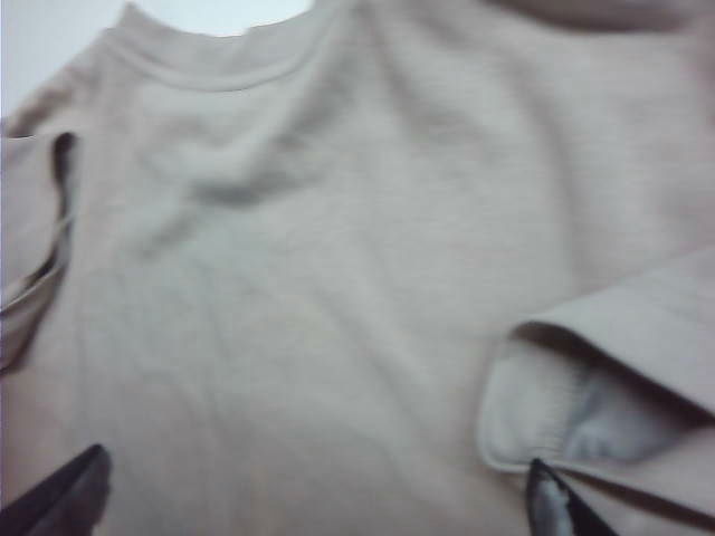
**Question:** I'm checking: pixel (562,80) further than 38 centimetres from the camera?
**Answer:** no

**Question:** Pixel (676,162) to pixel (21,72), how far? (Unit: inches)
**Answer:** roughly 17.7 inches

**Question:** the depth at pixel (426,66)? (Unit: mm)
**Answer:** roughly 178 millimetres

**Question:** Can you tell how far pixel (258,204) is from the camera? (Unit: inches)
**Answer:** roughly 8.6 inches

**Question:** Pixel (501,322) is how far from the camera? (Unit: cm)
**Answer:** roughly 15.8 centimetres

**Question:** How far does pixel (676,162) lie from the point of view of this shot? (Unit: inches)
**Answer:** roughly 5.4 inches

